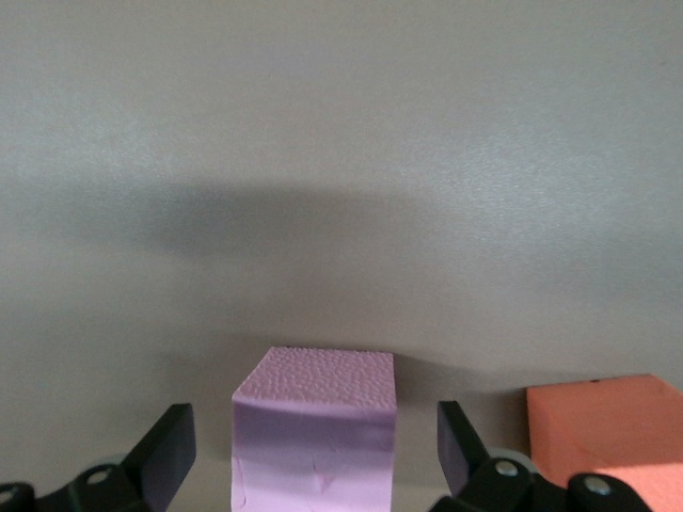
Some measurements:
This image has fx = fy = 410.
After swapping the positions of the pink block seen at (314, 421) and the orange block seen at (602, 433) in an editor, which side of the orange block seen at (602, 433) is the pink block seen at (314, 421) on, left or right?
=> right
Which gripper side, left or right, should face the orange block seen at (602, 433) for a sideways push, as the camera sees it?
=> right
